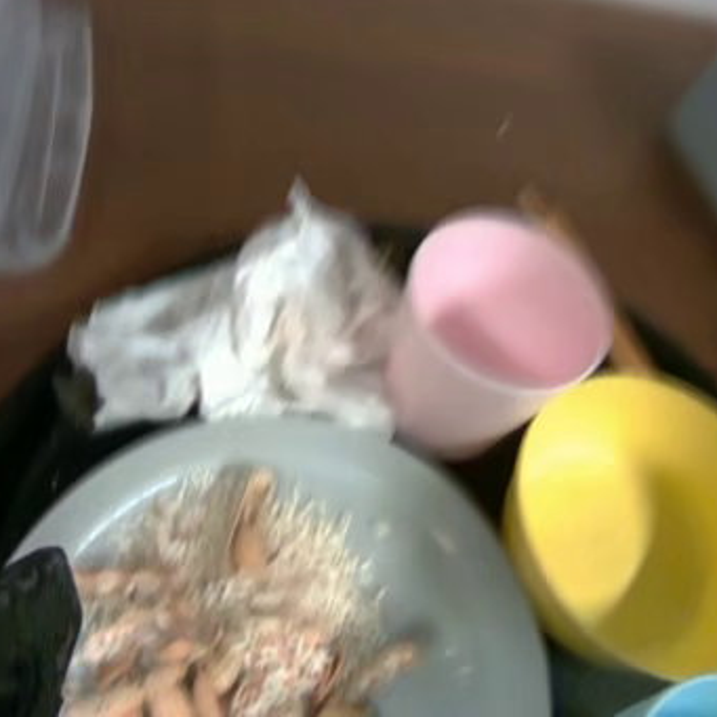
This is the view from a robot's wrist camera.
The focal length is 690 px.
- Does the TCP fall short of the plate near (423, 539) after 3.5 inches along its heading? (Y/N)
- Y
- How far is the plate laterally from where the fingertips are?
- That's 0.2 inches right.
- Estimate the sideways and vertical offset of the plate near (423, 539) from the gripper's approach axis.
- To line the gripper up with the plate near (423, 539) in its own frame, it should move 0.2 inches right and 4.6 inches down.
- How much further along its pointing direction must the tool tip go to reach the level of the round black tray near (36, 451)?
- The round black tray near (36, 451) is 5.4 inches ahead.
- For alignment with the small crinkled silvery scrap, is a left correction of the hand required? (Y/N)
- Y
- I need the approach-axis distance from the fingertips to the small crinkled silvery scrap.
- I'd say 6.5 inches.
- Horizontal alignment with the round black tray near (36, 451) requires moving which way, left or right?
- The answer is left.
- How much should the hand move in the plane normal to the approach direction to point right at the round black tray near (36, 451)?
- The sideways and vertical offset from the gripper's axis to the round black tray near (36, 451) is 5.5 inches left and 3.0 inches down.
